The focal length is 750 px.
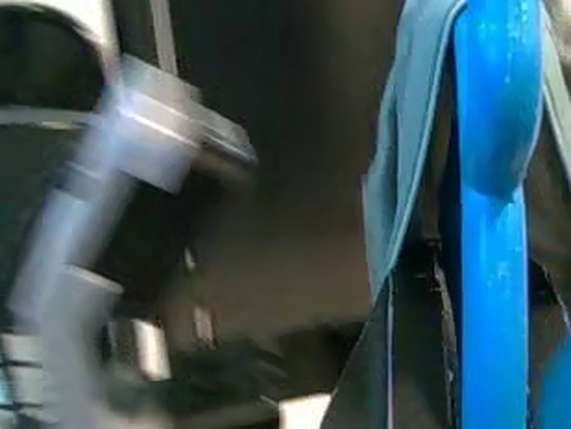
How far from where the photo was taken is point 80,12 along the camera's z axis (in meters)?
0.891

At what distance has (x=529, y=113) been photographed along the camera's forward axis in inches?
2.52

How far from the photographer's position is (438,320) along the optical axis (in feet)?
0.259

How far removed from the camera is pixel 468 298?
0.068 m

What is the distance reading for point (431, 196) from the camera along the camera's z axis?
9.1 centimetres

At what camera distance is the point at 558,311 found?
0.078m

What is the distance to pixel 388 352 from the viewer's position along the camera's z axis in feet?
0.252

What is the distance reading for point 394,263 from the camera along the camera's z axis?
0.091 m

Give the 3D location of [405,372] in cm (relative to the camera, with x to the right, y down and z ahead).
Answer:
(1.2, 1.6, 7.5)

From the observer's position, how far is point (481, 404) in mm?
67
